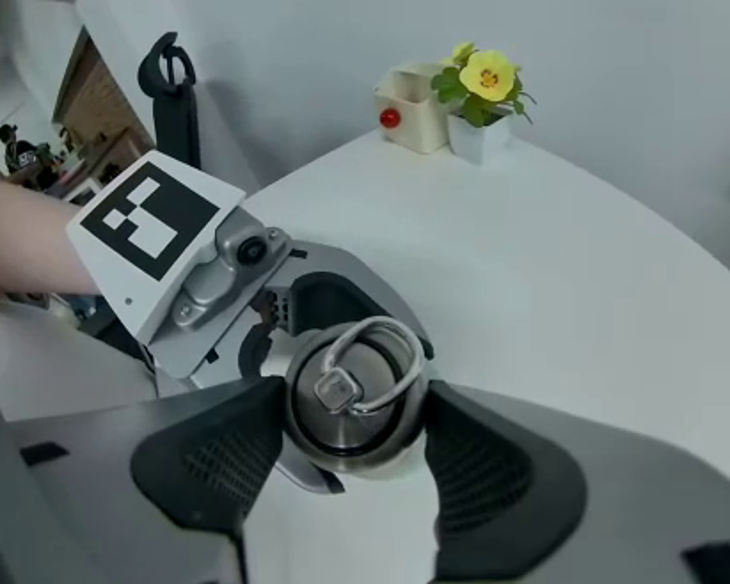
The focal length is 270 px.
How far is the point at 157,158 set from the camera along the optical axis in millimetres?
118

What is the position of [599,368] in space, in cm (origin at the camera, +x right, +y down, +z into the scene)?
(20.6, 7.4, 19.4)

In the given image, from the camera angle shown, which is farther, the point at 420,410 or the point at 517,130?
the point at 517,130

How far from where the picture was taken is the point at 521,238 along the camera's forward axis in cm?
27.3

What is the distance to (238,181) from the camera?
1126 millimetres

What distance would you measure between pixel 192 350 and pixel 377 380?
0.099 metres

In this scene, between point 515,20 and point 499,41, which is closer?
point 515,20

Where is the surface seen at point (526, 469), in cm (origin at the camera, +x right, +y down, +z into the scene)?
(3.3, 3.8, 4.7)

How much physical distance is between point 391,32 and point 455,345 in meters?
0.655

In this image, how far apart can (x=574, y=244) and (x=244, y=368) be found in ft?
1.094

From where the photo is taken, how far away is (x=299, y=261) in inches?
6.60

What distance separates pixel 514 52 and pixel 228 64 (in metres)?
0.899

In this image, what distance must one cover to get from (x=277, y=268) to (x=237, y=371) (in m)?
0.066

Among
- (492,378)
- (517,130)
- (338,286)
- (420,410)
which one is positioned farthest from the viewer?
(517,130)

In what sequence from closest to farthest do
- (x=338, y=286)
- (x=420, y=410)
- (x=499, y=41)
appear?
(x=420, y=410), (x=338, y=286), (x=499, y=41)

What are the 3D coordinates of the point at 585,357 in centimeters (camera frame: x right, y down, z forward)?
(19.5, 6.4, 20.2)

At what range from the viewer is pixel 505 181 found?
1.043 ft

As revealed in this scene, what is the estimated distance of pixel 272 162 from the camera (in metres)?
1.035

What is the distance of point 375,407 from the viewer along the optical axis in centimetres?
8.9

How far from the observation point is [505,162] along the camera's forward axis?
1.103 feet

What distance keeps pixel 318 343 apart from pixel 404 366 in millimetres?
34

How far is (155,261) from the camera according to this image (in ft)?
0.355

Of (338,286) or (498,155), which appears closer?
(338,286)
